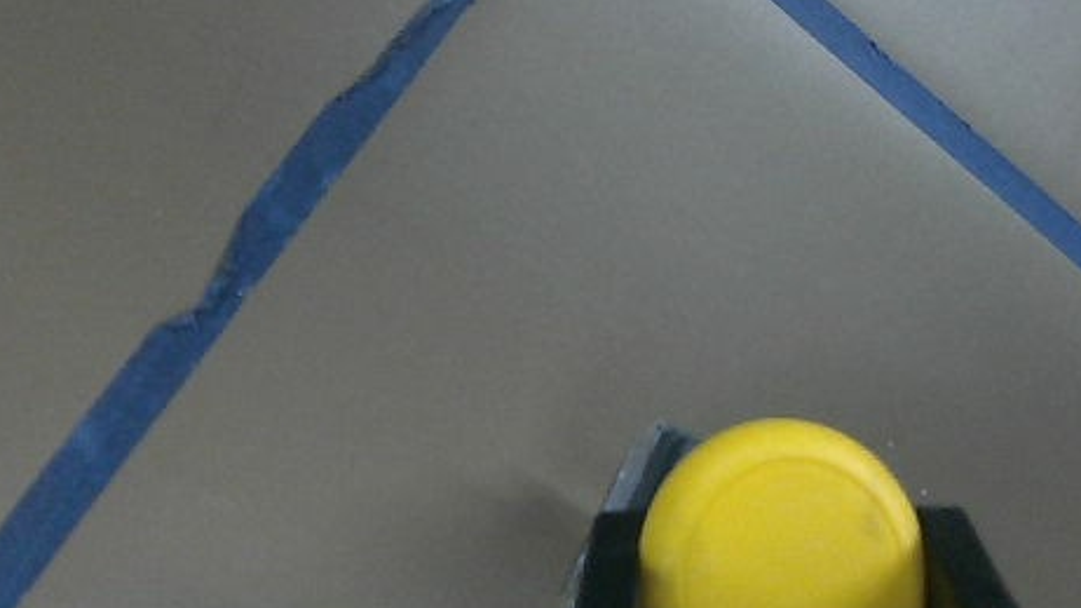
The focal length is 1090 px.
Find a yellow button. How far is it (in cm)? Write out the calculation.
Location: (782, 536)
Opposite edges: (646, 581), (922, 581)
Size in the image = 922 - 646 = 276 px
Actual size ≈ 3.6 cm
Distance from the camera = focal length * actual size / size in the image = 1090 * 3.6 / 276 = 14.2 cm
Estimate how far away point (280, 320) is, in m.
0.206
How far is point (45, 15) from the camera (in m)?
0.193
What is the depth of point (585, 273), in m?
0.231
